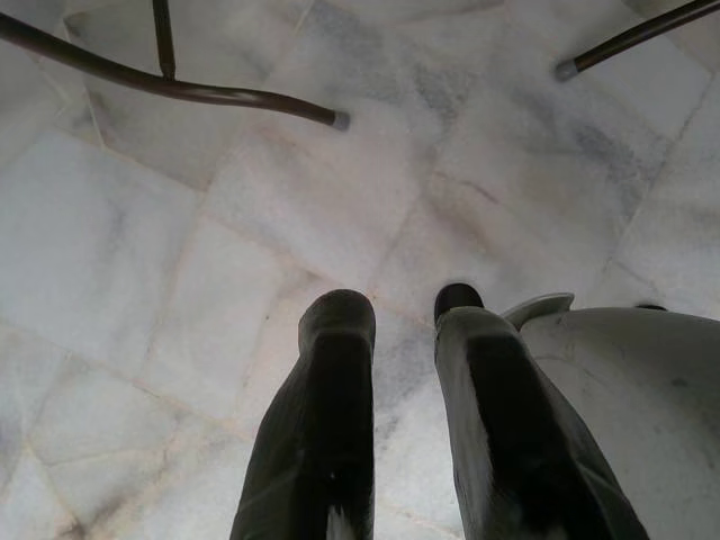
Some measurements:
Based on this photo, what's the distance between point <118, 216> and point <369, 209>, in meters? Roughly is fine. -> 0.37
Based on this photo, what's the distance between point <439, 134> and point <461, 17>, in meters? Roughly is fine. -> 0.17
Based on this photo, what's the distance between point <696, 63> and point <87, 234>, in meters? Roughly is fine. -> 0.89
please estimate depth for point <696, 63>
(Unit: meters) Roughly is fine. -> 0.63
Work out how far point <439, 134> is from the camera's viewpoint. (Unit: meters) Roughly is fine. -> 0.64
